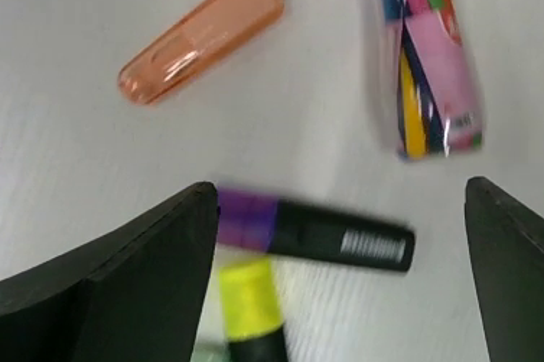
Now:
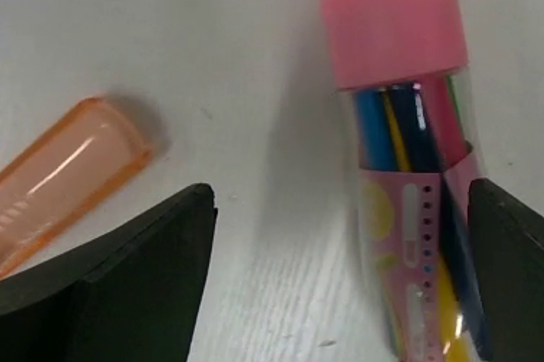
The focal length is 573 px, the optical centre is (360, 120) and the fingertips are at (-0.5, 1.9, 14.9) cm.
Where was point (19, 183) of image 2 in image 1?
[207, 16]
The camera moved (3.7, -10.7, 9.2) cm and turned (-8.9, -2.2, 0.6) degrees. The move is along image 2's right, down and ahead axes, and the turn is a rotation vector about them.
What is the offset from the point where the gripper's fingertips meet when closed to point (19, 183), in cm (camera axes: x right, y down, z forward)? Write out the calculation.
In image 1: (207, 16)
Lens distortion: small
Corrected for the turn = (207, 16) rotated by (8.9, 2.2, -0.6) degrees = (223, -76)
Shift in y = -76 − 183 = -259 px
Pixels from centre = -76 − 120 = -196 px
Depth = (focal length × move down − pixels from centre × move ahead) / shift = (573 × (-10.7) − (-196) × 9.2) / (-259) = (-6131.1 − (-1803.2)) / (-259) = -4327.9 / (-259) = 16.7 cm
Right of the camera ≈ -10.1 cm
Down from the camera ≈ 1.9 cm
From the fingertips = (right, down, depth) − fingertips = (-10.1, 1.9, 16.7) − (-0.5, 1.9, 14.9) = (-9.6, 0.0, 1.8) cm
Is that point where the fingertips would close? no
